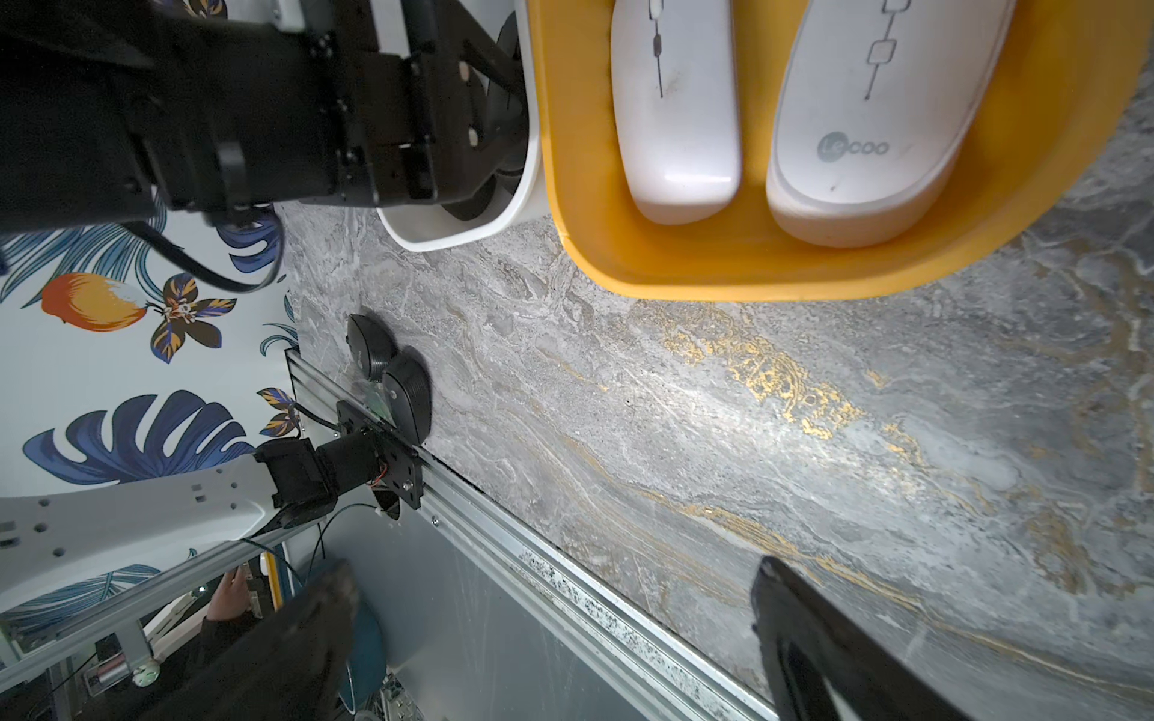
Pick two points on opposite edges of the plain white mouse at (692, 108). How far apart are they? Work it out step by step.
Real size: about 5.4 cm
Edges: (614, 115), (739, 105)
Size in the image = sqrt((739 - 614)^2 + (115 - 105)^2) = 125 px
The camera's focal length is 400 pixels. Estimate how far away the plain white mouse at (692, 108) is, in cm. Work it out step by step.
Distance = focal length * real size / size in the image = 400 * 5.4 / 125 = 17.3 cm
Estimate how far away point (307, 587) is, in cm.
8.3
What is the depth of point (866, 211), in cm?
14.1
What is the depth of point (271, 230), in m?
0.64
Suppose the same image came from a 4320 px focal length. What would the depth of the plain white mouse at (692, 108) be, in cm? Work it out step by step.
Distance = focal length * real size / size in the image = 4320 * 5.4 / 125 = 186.6 cm
